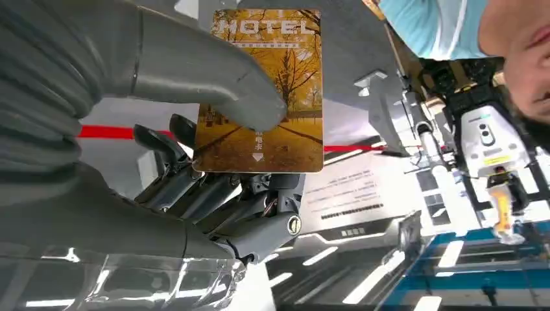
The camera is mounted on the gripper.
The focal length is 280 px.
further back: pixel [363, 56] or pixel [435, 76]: pixel [363, 56]
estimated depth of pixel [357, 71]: 3.05 metres
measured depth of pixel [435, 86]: 1.80 metres
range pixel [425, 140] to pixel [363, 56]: 1.32 metres
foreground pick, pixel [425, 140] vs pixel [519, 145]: pixel [519, 145]
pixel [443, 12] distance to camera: 0.50 metres
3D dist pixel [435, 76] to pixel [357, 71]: 1.33 metres
